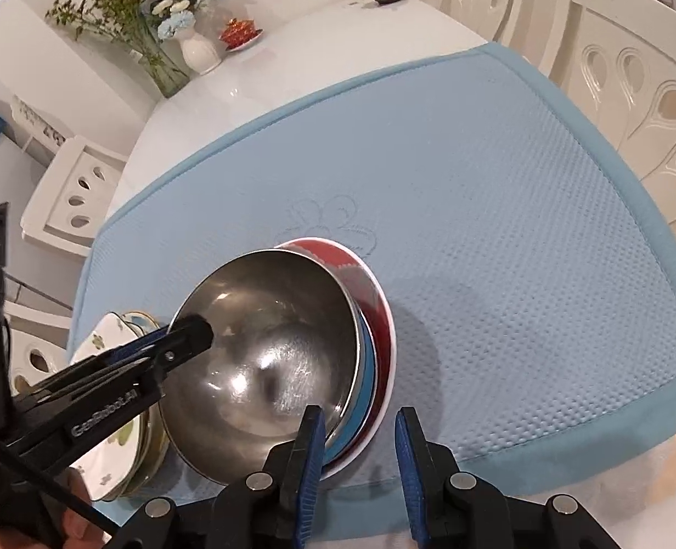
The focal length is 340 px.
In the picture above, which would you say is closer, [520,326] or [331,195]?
[520,326]

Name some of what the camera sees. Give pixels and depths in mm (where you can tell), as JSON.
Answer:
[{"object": "steel bowl", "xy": [270, 354]}, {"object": "mat", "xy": [517, 270], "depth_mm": 216}]

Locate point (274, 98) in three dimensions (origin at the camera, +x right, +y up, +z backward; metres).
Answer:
(-0.104, 0.289, -0.493)

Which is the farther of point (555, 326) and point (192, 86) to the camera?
point (192, 86)

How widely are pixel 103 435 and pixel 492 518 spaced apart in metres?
0.126

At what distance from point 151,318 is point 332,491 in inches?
9.21

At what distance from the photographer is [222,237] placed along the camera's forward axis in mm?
350

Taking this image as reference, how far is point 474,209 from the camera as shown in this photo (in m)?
0.252

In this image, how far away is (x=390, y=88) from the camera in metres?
0.372

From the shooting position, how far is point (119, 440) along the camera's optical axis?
0.836 ft

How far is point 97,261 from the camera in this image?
1.550 ft

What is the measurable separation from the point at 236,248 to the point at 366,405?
0.243 meters

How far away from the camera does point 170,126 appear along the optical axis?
2.157 ft

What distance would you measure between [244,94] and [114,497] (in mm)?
638

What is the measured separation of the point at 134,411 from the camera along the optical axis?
0.106 metres

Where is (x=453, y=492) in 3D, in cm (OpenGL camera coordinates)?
(2.7, -4.9, -6.3)

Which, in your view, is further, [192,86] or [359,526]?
[192,86]

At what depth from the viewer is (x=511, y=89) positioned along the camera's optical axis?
0.304m
